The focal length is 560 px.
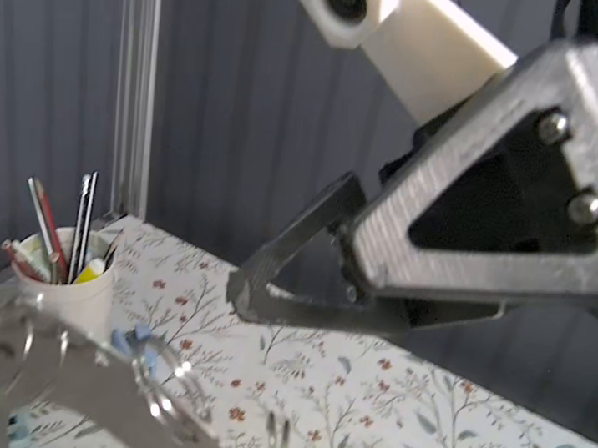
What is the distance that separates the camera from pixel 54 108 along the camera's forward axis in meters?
0.68

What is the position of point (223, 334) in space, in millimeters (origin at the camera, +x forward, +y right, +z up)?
(660, -91, -119)

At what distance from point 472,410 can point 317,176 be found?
12.44 inches

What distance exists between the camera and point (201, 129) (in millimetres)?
785

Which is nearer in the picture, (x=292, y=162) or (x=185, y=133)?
(x=292, y=162)

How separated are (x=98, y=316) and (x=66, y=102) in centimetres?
29.8

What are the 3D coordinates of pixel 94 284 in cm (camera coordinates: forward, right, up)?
(51.0, -18.9, -5.1)

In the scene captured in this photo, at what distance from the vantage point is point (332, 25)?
8.57 inches

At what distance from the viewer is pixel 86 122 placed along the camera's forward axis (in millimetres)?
741

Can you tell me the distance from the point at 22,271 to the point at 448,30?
432 mm

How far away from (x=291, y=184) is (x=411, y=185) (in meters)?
0.62

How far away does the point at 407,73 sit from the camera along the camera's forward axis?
0.20m

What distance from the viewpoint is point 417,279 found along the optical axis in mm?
136

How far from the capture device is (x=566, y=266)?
0.470ft

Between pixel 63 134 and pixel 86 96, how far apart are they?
57 millimetres

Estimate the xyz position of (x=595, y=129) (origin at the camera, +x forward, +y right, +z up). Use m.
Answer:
(0.148, 0.076, 0.023)

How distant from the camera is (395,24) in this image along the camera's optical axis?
197 mm

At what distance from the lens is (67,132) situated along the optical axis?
71.5 cm

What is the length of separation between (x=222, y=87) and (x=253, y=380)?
1.187 ft
